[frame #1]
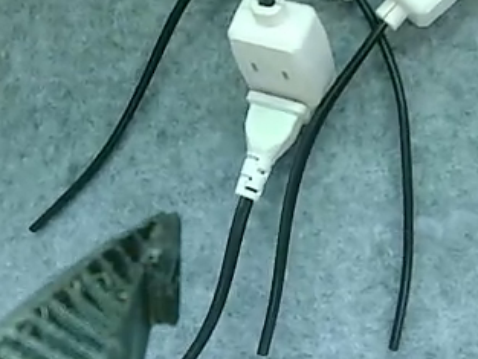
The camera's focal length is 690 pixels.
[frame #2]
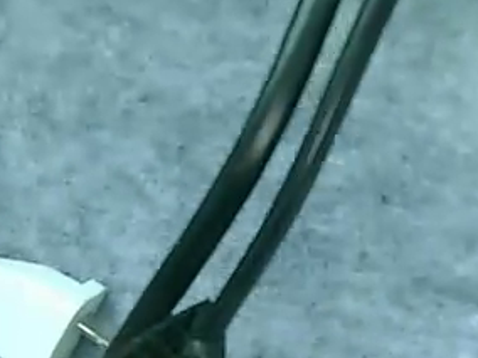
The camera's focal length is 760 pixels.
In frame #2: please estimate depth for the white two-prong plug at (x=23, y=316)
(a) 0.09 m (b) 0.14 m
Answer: (b) 0.14 m
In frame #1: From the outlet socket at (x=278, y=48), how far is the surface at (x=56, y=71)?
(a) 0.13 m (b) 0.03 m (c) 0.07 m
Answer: (a) 0.13 m
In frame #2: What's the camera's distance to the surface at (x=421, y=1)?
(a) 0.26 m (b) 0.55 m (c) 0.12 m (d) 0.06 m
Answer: (c) 0.12 m
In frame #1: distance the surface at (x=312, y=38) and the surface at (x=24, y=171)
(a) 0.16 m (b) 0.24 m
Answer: (a) 0.16 m
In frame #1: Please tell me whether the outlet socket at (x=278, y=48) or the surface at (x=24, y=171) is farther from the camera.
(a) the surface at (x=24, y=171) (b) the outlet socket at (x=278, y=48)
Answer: (a) the surface at (x=24, y=171)
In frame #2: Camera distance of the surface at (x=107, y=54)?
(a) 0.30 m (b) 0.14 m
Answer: (b) 0.14 m
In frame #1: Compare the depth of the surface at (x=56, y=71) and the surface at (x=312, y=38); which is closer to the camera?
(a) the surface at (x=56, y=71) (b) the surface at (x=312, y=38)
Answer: (b) the surface at (x=312, y=38)
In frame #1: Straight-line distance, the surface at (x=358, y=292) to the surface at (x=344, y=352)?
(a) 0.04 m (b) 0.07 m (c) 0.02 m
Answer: (c) 0.02 m
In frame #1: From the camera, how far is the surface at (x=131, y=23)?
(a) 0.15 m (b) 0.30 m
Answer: (b) 0.30 m
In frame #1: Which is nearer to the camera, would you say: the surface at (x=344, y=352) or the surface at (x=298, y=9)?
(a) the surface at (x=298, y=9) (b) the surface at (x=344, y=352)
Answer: (a) the surface at (x=298, y=9)
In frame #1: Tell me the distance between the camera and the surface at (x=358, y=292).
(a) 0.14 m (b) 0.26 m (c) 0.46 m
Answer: (b) 0.26 m
